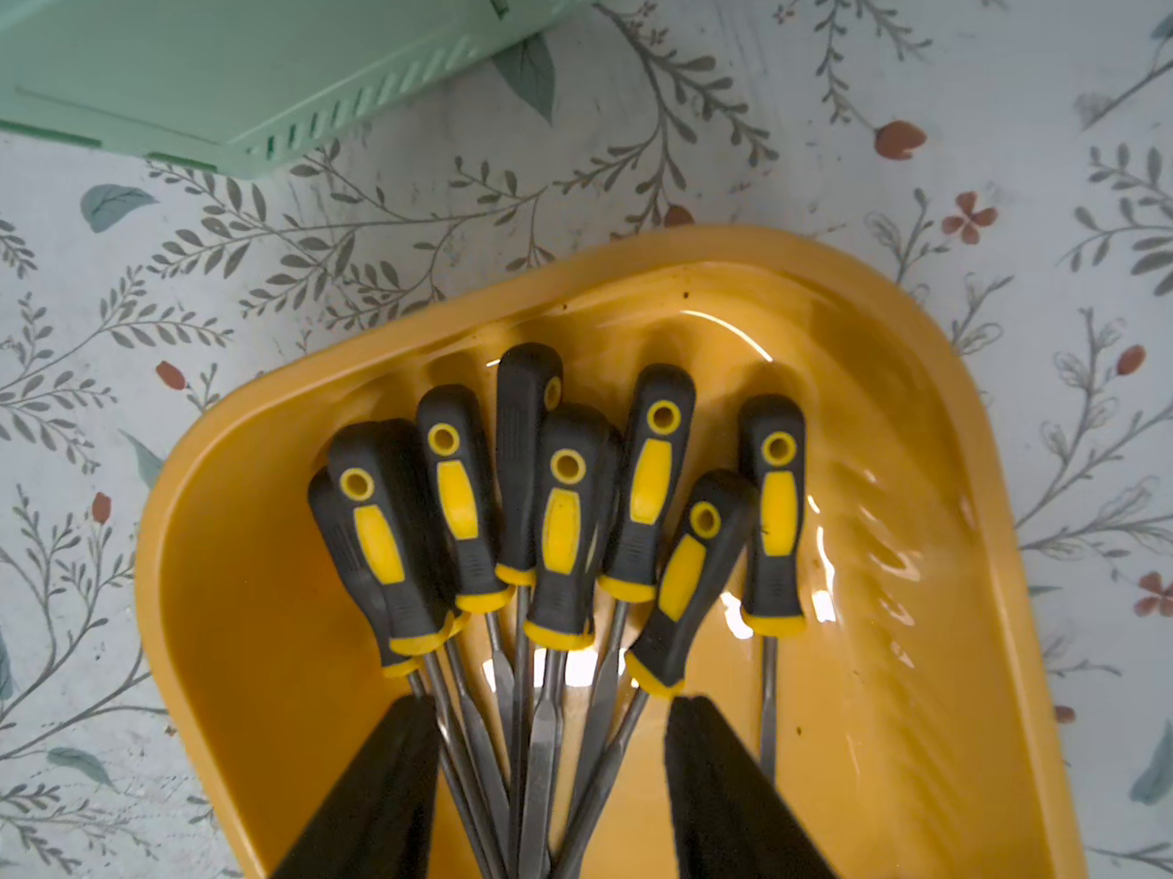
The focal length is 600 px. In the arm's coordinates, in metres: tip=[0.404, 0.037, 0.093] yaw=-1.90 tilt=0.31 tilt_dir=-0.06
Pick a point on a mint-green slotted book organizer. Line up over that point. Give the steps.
Mint-green slotted book organizer: at (201, 20)
Where the gripper would land: (581, 549)
Gap right in the image ~ -0.059 m
Gap up in the image ~ 0.104 m
Image right, in the arm's axes = (cos(yaw), sin(yaw)) = (cos(-1.90), sin(-1.90)) = (-0.323, -0.946)
Image up, in the arm's axes = (-sin(yaw), cos(yaw)) = (0.946, -0.323)
Move = gap right * image right + gap up * image up = -0.059 * (-0.323, -0.946) + 0.104 * (0.946, -0.323) = (0.117, 0.022) m
Goal = tip + move = (0.404, 0.037) + (0.117, 0.022) = (0.521, 0.059) m
Length of the move = sqrt(0.117**2 + 0.022**2) = 0.119 m
Already lined up (within 0.02 m)? 0.119 >= 0.02, so no
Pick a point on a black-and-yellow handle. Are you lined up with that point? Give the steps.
Black-and-yellow handle: at (717, 528)
Where the gripper would land: (581, 549)
Gap right in the image ~ 0.034 m
Gap up in the image ~ 0.008 m
Image right, in the arm's axes = (cos(yaw), sin(yaw)) = (cos(-1.90), sin(-1.90)) = (-0.323, -0.946)
Image up, in the arm's axes = (-sin(yaw), cos(yaw)) = (0.946, -0.323)
Move = gap right * image right + gap up * image up = 0.034 * (-0.323, -0.946) + 0.008 * (0.946, -0.323) = (-0.003, -0.035) m
Goal = tip + move = (0.404, 0.037) + (-0.003, -0.035) = (0.401, 0.002) m
Length of the move = sqrt((-0.003)**2 + (-0.035)**2) = 0.035 m
Lined up (within 0.02 m)? 0.035 >= 0.02, so no
